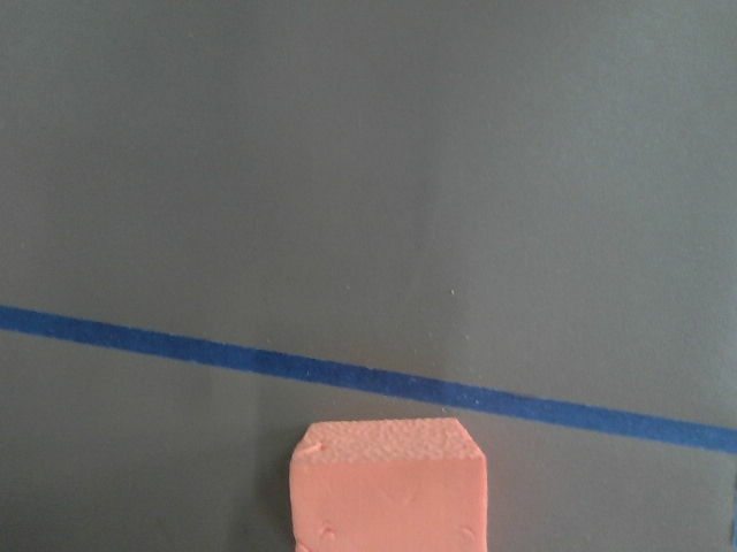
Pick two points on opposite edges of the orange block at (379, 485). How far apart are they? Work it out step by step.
True size ≈ 5.8 cm
Endpoints: (290, 485), (486, 485)
Apparent size = 486 - 290 = 196 px
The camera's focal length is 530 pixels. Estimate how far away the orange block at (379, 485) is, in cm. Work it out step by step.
Distance = focal length · true size / apparent size = 530 · 5.8 / 196 = 15.7 cm
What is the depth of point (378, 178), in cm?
22.6
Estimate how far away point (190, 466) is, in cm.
21.7
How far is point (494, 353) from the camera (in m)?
0.22
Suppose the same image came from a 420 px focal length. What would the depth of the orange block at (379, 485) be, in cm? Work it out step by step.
Distance = focal length · true size / apparent size = 420 · 5.8 / 196 = 12.4 cm
